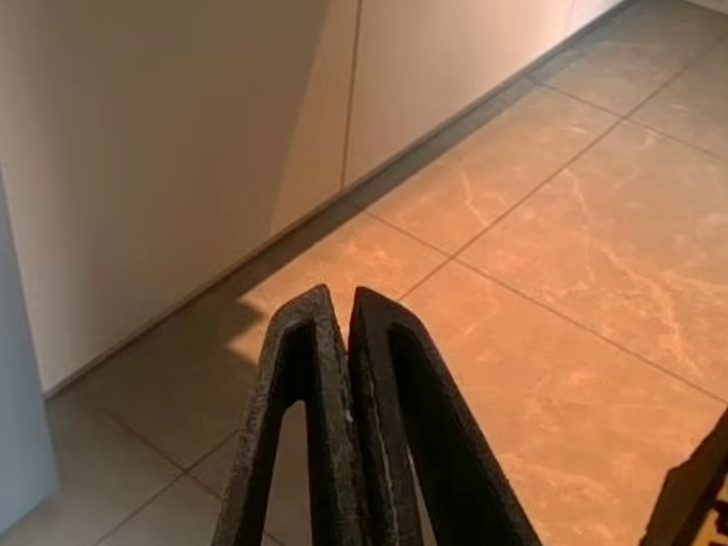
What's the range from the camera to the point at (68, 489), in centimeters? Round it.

115 cm from the camera.

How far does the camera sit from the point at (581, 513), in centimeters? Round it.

120 cm, roughly.

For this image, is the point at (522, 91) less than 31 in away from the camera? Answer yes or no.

No

